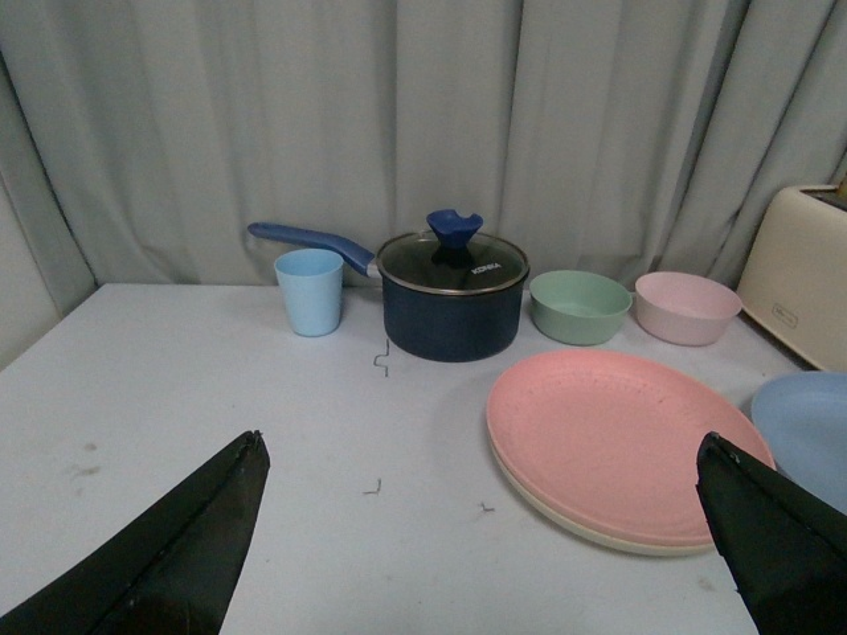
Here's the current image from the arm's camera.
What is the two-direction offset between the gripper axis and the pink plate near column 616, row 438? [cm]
right: 16.1 cm, then down: 24.8 cm

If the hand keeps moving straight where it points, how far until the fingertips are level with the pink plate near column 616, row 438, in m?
0.273 m

